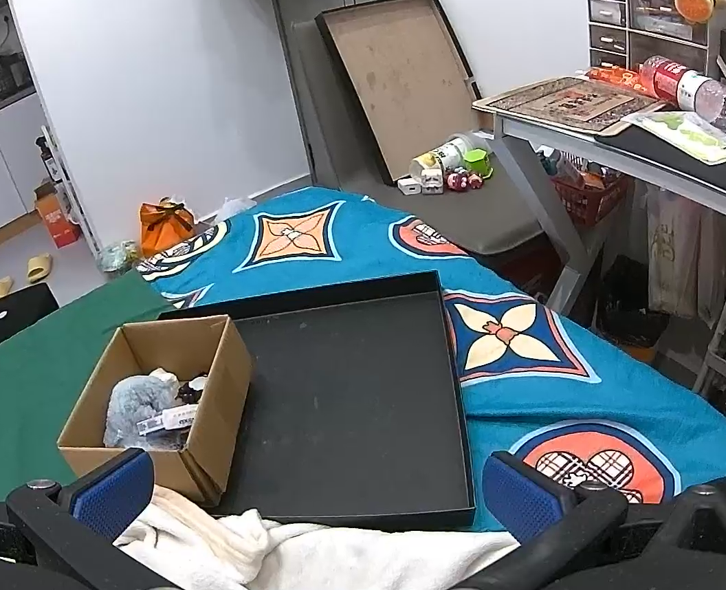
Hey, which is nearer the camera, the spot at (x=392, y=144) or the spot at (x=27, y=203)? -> the spot at (x=392, y=144)
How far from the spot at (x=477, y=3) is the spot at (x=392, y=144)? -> about 41.8 centimeters
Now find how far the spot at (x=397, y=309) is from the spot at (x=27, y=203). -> about 269.7 centimeters
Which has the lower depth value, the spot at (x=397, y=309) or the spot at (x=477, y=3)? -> the spot at (x=397, y=309)
